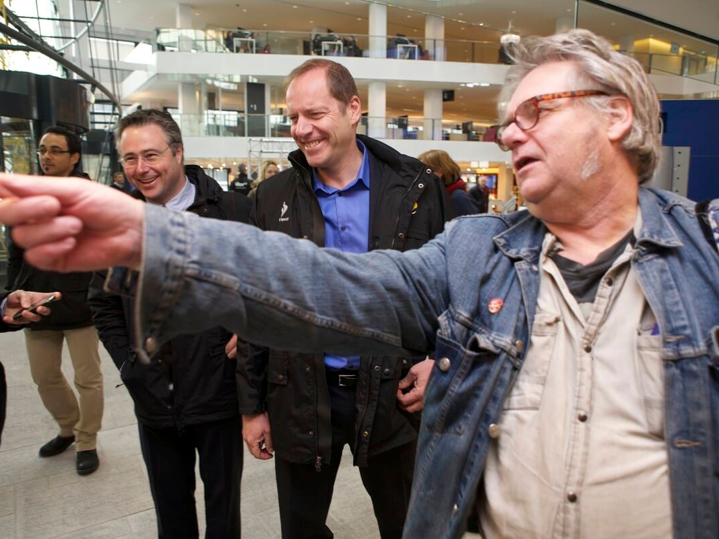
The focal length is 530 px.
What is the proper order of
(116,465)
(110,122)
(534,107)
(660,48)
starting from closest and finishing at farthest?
(534,107), (116,465), (660,48), (110,122)

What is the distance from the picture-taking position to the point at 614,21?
290 inches

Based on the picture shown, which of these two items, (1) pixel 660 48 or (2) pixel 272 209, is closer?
(2) pixel 272 209

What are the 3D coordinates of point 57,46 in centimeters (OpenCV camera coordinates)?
(-394, -292, 704)

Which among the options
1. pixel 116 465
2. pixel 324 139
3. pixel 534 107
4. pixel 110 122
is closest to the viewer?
pixel 534 107

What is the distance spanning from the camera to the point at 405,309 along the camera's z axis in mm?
1198

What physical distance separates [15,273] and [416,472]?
10.9 ft

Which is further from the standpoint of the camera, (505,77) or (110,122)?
(110,122)

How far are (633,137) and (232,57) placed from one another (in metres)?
23.2

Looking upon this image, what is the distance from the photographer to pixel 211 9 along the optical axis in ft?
86.7

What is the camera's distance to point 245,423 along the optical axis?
2.21 m

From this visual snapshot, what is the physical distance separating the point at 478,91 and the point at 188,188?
24.2 meters

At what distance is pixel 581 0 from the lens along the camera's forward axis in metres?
6.38

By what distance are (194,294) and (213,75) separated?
79.6 ft

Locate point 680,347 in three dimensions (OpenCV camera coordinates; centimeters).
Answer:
(64, 16, 105)

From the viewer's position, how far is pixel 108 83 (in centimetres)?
3420

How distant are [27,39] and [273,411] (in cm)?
344

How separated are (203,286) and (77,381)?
3382 mm

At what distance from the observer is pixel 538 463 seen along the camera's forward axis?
1130 millimetres

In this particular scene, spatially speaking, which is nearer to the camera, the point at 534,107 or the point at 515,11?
the point at 534,107

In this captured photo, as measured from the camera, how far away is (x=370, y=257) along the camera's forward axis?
120 centimetres

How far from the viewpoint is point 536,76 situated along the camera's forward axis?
1285 mm

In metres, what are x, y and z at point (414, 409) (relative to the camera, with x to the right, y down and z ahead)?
(0.21, 0.55, 2.06)
